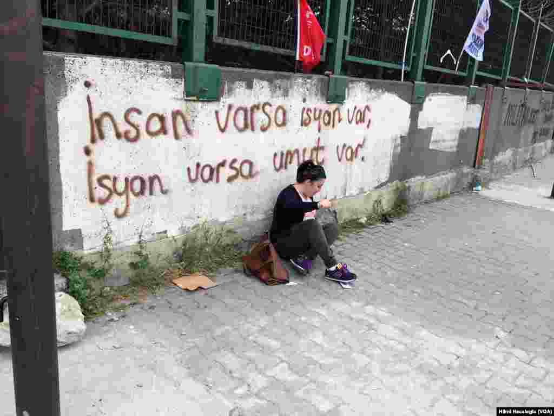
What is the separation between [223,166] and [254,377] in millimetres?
2021

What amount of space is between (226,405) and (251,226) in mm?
2302

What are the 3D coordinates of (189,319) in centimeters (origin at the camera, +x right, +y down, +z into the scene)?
(-65, 83, 354)

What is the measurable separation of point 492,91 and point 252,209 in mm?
6255

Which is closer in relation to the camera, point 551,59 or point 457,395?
point 457,395

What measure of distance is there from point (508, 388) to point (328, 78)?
3.45 m

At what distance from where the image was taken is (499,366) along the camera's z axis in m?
3.33

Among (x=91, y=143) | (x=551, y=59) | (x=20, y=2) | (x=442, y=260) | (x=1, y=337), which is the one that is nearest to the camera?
(x=20, y=2)

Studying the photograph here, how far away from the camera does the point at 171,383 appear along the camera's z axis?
9.29 feet

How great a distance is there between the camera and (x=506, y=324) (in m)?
3.95

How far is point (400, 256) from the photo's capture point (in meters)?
5.27

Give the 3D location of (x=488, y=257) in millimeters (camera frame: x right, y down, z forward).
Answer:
(2444, 571, 5484)

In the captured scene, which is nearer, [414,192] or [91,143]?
[91,143]

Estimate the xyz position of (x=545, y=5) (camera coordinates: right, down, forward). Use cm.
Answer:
(653, -494, 1159)

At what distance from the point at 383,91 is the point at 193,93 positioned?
3.02 m

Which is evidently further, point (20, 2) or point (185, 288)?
point (185, 288)

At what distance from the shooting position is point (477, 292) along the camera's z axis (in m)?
4.52

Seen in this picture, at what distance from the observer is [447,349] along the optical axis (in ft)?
11.4

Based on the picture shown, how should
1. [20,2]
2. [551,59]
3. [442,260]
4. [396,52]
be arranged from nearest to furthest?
1. [20,2]
2. [442,260]
3. [396,52]
4. [551,59]

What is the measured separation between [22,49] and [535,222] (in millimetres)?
7472

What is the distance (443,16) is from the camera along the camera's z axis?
710 cm

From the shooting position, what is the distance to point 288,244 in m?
4.47

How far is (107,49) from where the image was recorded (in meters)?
4.62
